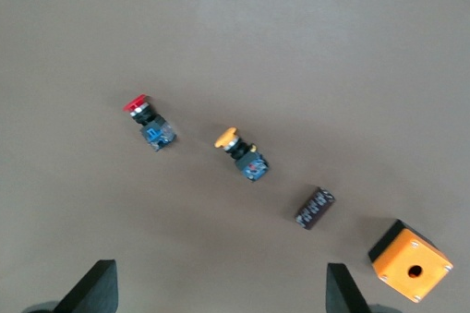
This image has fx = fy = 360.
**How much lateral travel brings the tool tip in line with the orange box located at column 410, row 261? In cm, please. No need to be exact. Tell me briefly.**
I'd say 24 centimeters to the right.

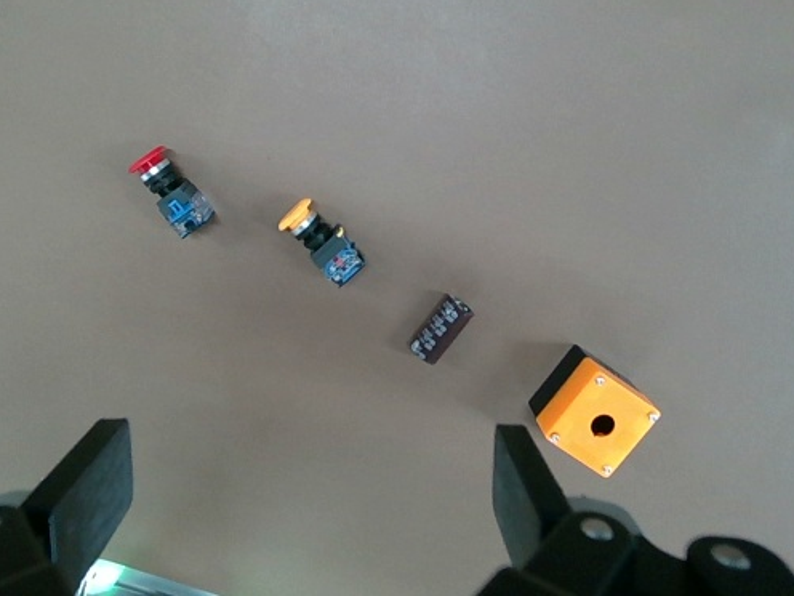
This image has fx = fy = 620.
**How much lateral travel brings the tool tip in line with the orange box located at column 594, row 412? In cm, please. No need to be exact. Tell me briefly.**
I'd say 22 centimeters to the right.

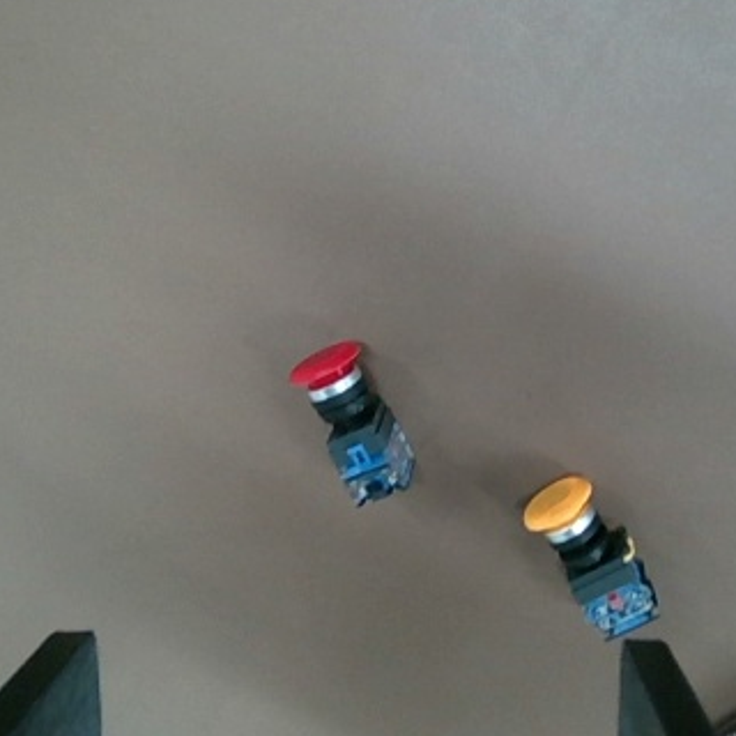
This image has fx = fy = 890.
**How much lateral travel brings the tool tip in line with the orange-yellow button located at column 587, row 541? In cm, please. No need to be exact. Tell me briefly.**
I'd say 9 centimeters to the right.

